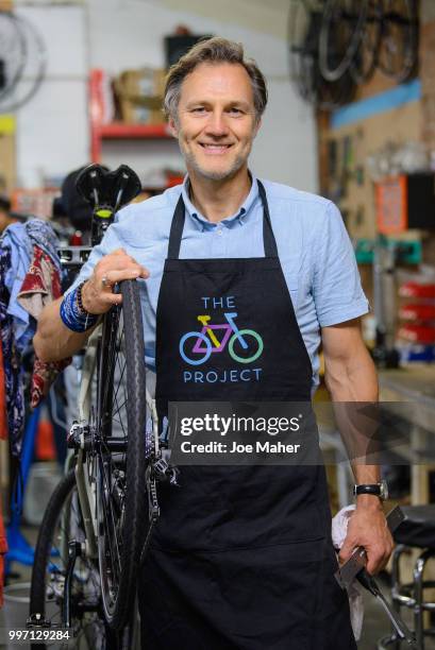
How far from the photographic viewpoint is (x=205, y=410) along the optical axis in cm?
212

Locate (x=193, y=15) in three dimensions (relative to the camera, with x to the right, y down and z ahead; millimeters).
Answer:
(-201, -2549, 8922)

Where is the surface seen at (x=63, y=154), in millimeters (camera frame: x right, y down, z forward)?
(-1236, -1368, 8695)

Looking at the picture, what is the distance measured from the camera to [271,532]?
212 cm

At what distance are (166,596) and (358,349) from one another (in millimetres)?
629

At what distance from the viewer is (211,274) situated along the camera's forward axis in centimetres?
211

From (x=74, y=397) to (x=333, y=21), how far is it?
482 cm

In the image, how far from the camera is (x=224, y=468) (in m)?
2.11

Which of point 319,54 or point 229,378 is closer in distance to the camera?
point 229,378

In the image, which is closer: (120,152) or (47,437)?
(47,437)

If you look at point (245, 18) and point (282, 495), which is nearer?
point (282, 495)

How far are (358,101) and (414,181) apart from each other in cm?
224

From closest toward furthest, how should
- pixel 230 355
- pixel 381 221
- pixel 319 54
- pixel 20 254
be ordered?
pixel 230 355, pixel 20 254, pixel 381 221, pixel 319 54

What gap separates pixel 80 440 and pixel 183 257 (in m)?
0.42

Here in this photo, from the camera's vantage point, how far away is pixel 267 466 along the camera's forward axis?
2.12m

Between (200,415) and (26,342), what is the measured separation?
0.76 meters

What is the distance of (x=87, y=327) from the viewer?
2.11 m

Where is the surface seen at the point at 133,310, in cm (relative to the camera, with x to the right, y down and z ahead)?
(-14, -2, 187)

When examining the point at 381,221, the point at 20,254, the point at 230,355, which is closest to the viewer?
the point at 230,355

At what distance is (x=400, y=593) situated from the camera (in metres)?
3.62

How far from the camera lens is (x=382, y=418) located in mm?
2379

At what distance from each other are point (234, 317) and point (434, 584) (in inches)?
70.5

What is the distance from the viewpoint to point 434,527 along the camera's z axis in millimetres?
3172
